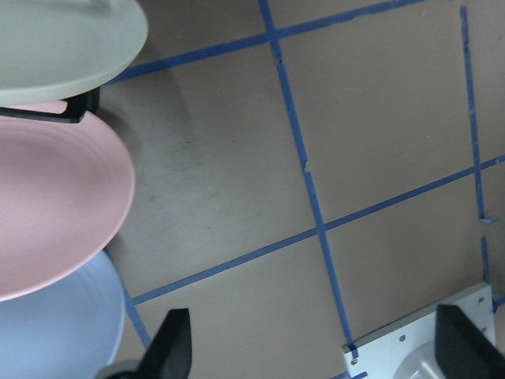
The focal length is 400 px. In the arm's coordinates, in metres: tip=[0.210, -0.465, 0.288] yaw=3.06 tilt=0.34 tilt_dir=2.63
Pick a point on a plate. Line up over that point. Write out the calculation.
Plate: pixel (73, 29)
Where the gripper would land: (207, 163)
Offset right in the image ≈ -0.101 m
Offset up in the image ≈ 0.128 m
Image right, in the arm's axes = (cos(yaw), sin(yaw)) = (cos(3.06), sin(3.06)) = (-0.997, 0.082)
Image up, in the arm's axes = (-sin(yaw), cos(yaw)) = (-0.082, -0.997)
Move = offset right × image right + offset up × image up = -0.101 × (-0.997, 0.082) + 0.128 × (-0.082, -0.997) = (0.090, -0.136) m
Goal = tip + move = (0.210, -0.465) + (0.090, -0.136) = (0.300, -0.601) m
Distance to move = √(0.090² + (-0.136)²) = 0.163 m
Lined up before the move (within 0.02 m)? 0.163 ≥ 0.02, so no
